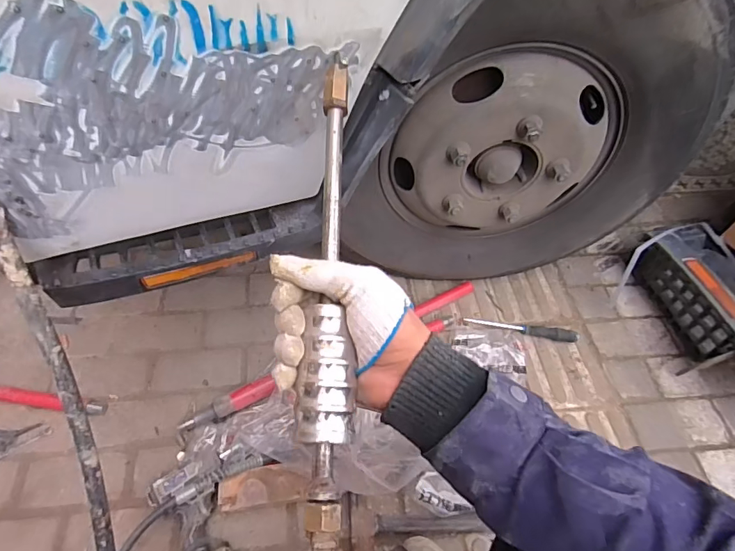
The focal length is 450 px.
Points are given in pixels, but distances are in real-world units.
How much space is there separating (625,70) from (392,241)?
50.5cm

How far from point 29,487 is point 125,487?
0.573 feet

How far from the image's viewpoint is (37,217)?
472mm

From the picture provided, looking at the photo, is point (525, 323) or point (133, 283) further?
point (525, 323)

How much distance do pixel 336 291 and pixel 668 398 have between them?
0.959 m

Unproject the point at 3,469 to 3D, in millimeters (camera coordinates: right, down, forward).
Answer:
(-680, 361, 829)

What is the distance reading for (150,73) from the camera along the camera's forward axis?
0.391 metres

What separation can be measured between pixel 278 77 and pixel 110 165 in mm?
196

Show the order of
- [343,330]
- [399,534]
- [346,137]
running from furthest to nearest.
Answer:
[399,534] → [346,137] → [343,330]

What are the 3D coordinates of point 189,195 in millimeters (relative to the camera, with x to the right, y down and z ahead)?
(-218, -98, 540)

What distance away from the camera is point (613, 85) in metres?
0.737

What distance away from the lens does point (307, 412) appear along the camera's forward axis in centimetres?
33.2

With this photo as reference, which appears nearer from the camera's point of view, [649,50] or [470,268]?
[649,50]

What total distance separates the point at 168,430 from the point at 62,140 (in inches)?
25.72

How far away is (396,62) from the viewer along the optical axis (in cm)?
47.7

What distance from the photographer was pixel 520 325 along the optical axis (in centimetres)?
106.3

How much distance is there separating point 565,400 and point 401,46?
0.807 meters

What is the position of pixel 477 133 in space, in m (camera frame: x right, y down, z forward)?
(0.182, -0.238, 0.752)

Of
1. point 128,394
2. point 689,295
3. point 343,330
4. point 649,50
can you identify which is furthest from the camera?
point 689,295

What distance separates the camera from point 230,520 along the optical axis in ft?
2.612

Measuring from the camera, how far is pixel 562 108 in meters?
0.730

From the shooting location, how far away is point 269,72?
435mm

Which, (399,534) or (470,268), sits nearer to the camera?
(399,534)
